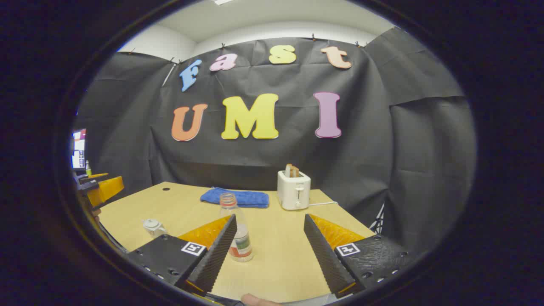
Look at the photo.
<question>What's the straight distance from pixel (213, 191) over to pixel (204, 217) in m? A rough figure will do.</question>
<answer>0.24 m.</answer>
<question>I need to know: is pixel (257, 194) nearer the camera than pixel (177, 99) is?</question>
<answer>Yes.</answer>
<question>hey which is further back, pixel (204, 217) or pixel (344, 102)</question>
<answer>Pixel (344, 102).</answer>
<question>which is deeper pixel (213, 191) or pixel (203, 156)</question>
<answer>Pixel (203, 156).</answer>
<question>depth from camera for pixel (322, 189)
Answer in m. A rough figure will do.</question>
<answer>0.78 m.</answer>
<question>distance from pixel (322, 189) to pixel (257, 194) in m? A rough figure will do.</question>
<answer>0.40 m.</answer>
